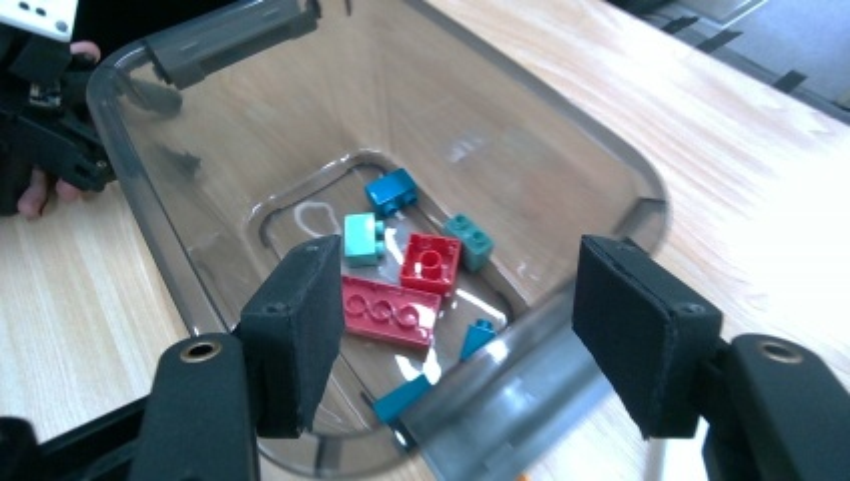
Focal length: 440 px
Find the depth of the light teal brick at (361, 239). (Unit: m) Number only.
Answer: 0.276
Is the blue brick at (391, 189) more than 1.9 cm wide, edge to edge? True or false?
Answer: True
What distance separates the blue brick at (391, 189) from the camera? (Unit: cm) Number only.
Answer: 29.7
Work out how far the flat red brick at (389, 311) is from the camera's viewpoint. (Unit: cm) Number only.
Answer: 25.6
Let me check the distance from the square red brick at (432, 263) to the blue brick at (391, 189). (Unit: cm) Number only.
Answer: 6.3
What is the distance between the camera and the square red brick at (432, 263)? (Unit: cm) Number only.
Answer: 26.8
